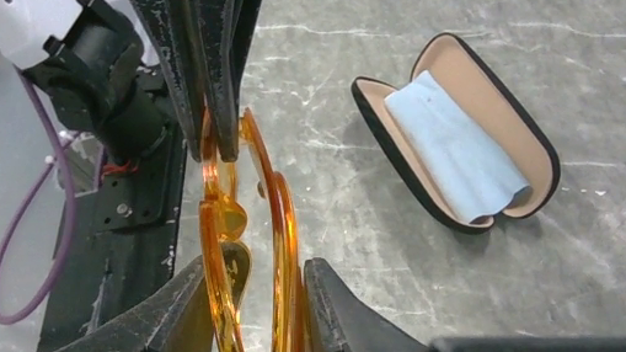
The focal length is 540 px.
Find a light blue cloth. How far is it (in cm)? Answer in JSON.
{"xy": [476, 175], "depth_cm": 37.8}
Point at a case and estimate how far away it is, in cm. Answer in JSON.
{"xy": [447, 58], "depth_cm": 41.8}
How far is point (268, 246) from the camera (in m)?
0.423
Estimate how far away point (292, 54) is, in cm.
52.9
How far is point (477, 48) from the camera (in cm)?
45.5
